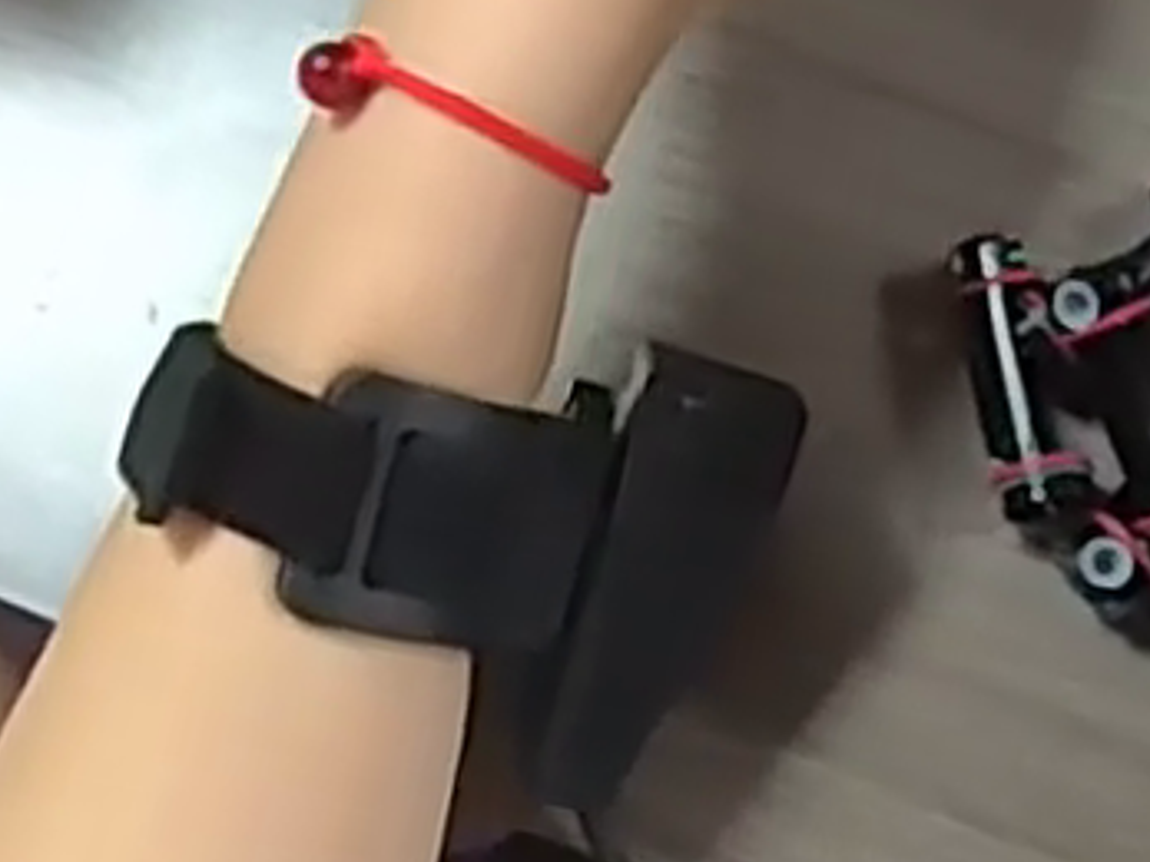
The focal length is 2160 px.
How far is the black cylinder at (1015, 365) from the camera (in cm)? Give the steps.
Endpoints: (981, 235), (1053, 531)
Real size ≈ 5.3 cm
Size in pixels = sqrt((1053 - 981)^2 + (531 - 235)^2) = 305 px
Distance from the camera = focal length * real size / size in pixels = 2160 * 5.3 / 305 = 37.5 cm
